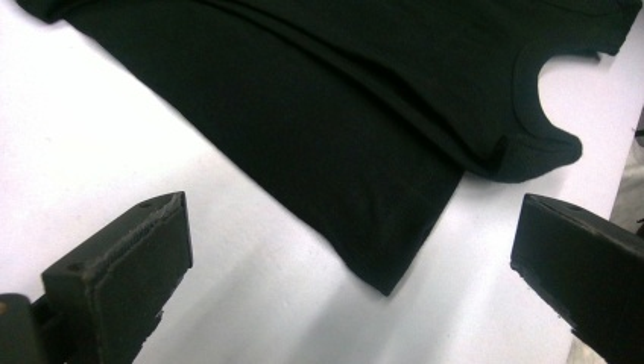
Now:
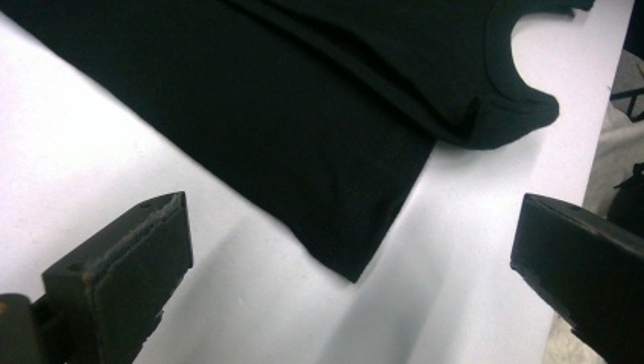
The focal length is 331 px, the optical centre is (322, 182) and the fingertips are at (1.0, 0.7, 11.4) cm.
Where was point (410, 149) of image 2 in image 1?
[440, 178]
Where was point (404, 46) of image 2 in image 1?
[438, 84]
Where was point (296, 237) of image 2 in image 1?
[337, 251]
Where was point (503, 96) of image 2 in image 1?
[529, 134]
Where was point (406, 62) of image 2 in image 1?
[439, 99]
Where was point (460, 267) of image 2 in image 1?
[484, 290]
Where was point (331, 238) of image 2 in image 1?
[368, 255]
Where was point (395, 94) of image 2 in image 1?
[429, 128]
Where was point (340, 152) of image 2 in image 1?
[377, 177]
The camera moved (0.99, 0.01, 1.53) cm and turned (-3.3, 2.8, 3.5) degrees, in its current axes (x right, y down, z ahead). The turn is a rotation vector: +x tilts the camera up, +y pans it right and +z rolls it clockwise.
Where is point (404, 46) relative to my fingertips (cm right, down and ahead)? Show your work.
In image 1: (438, 84)
Lens distortion: small
Without the rotation = (438, 84) rotated by (3.3, -2.8, -3.5) degrees = (415, 58)
Parallax in y = 58 - 46 = 12 px
Pixels from centre = 58 - 182 = -124 px
Depth = (focal length * move down - pixels from centre * move ahead) / parallax = (331 * 0.01 - (-124) * 1.53) / 12 = (3.31 - (-189.72)) / 12 = 193.03 / 12 = 16.1 cm
Right of the camera = (x - centre x) * depth / focal length = (404 - 322) * 16.1 / 331 = 4.0 cm
Down from the camera = (y - centre y) * depth / focal length = (46 - 182) * 16.1 / 331 = -6.6 cm
From the fingertips = (right, down, depth) - fingertips = (4.0, -6.6, 16.1) - (1.0, 0.7, 11.4) = (3.0, -7.3, 4.7) cm
Between the fingers? no
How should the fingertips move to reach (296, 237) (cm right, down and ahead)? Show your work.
In image 1: (337, 251)
Lens distortion: small
Without the rotation = (337, 251) rotated by (3.3, -2.8, -3.5) degrees = (324, 231)
Parallax in x = 324 - 296 = 28 px
Pixels from centre = 324 - 322 = 2 px
Depth = (focal length * move right - pixels from centre * move ahead) / parallax = (331 * 0.99 - 2 * 1.53) / 28 = (327.69 - 3.06) / 28 = 324.63 / 28 = 11.6 cm
Right of the camera = (x - centre x) * depth / focal length = (296 - 322) * 11.6 / 331 = -0.9 cm
Down from the camera = (y - centre y) * depth / focal length = (237 - 182) * 11.6 / 331 = 1.9 cm
From the fingertips = (right, down, depth) - fingertips = (-0.9, 1.9, 11.6) - (1.0, 0.7, 11.4) = (-1.9, 1.2, 0.2) cm
Between the fingers? maybe
